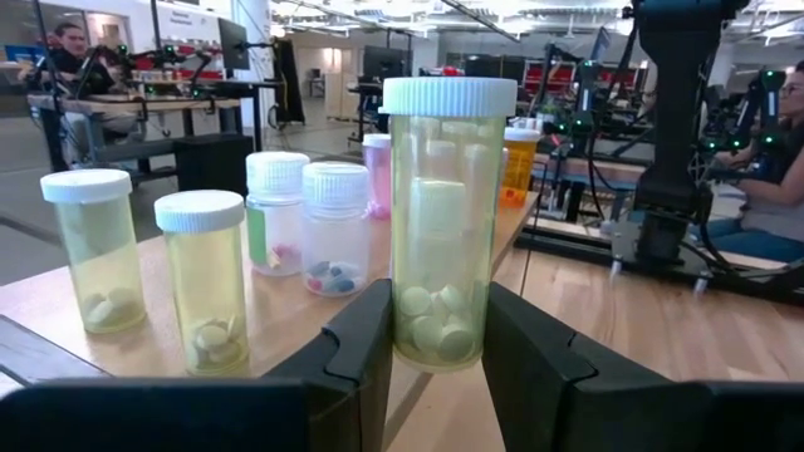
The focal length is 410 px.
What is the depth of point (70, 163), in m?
3.25
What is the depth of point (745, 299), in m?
0.54
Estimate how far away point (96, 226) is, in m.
0.15
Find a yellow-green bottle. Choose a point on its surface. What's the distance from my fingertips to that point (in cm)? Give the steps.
Where the fingertips would meet: at (442, 300), depth ≈ 11.0 cm
Yellow-green bottle: at (446, 226), depth ≈ 8.4 cm
Forward = object depth − fingertip depth = 8.4 − 11.0 = -2.6 cm
Right of the fingertips ≈ -0.1 cm
Down from the fingertips ≈ -2.0 cm
Distance = √(forward² + right² + down²) = √((-2.6)² + (-0.1)² + (-2.0)²) = 3.3 cm
